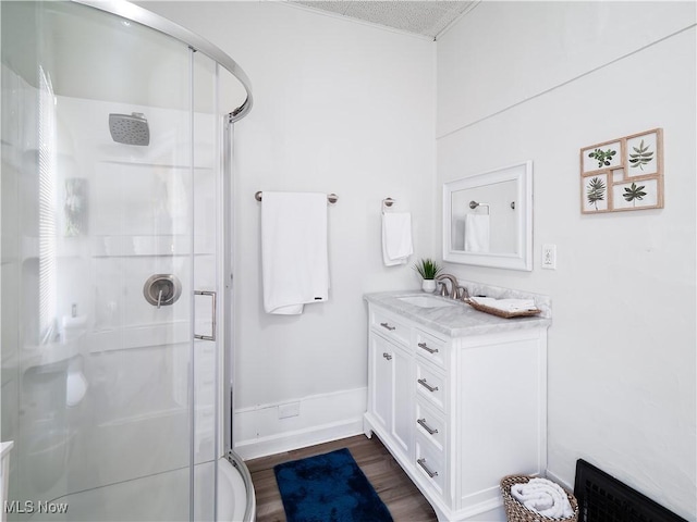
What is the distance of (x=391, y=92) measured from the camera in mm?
2209

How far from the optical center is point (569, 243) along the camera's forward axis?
144 cm

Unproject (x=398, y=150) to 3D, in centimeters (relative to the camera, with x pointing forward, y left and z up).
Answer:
(224, -33, 74)

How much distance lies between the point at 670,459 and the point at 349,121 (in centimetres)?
214

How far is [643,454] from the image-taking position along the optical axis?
1203 mm

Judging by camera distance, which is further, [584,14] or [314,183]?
[314,183]

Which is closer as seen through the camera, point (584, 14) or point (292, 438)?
point (584, 14)

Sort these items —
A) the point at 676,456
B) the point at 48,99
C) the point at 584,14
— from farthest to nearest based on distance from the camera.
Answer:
1. the point at 584,14
2. the point at 676,456
3. the point at 48,99

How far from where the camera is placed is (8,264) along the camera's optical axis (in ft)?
2.93

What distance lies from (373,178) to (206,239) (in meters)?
1.30

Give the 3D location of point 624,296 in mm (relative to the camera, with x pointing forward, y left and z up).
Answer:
(1250, -1032, -132)

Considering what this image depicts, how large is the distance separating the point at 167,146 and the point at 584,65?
1.62 meters

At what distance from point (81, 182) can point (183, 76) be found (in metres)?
0.44

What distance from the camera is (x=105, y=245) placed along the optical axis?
0.97 m

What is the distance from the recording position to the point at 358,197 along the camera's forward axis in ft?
7.06

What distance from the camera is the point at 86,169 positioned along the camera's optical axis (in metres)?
0.94

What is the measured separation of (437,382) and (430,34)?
7.29ft

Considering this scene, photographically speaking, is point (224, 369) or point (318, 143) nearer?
point (224, 369)

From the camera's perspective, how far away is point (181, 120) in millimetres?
1049

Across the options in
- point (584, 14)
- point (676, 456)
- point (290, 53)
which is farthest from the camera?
point (290, 53)

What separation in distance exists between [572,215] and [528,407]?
87 cm

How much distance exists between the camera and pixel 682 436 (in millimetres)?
1101

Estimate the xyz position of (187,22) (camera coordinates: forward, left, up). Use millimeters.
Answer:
(1800, 865, 1287)
